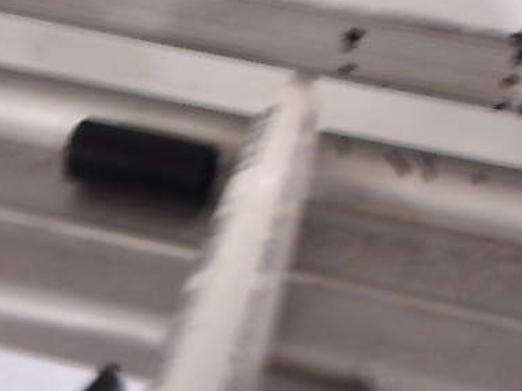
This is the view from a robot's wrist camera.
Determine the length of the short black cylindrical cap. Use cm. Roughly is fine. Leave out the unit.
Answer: 3
